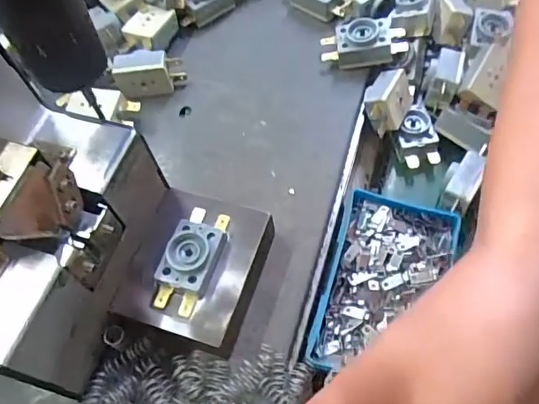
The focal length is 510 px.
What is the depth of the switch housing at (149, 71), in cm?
36.8
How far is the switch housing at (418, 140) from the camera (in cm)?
35.9
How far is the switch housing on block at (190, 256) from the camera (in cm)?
27.7
